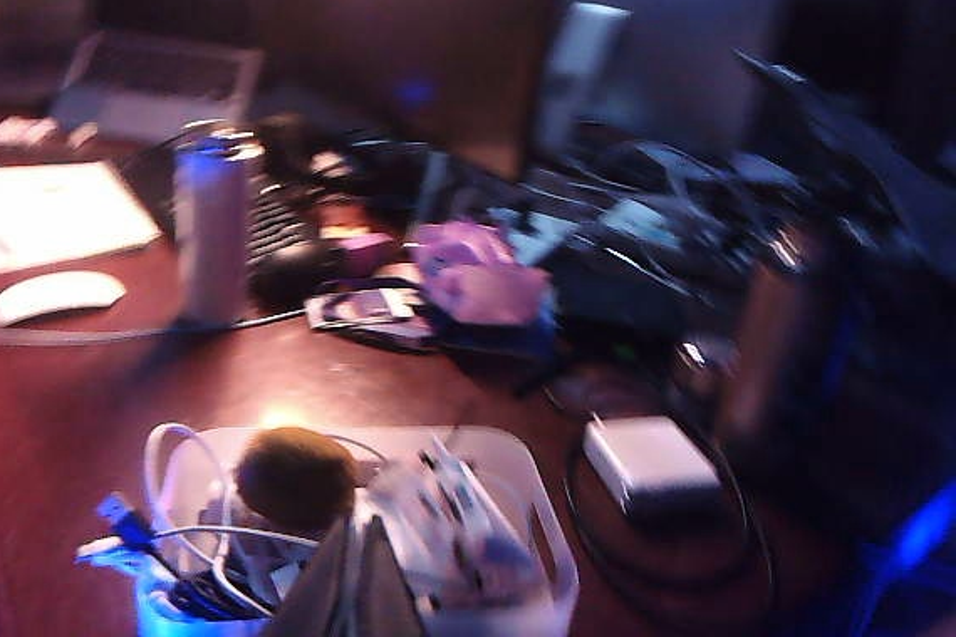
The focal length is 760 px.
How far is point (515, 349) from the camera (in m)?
0.786
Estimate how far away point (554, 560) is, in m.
0.436
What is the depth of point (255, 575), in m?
0.397
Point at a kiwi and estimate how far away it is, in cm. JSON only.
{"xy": [294, 473], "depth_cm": 43.2}
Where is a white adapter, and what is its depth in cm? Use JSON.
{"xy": [656, 473], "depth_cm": 58.0}
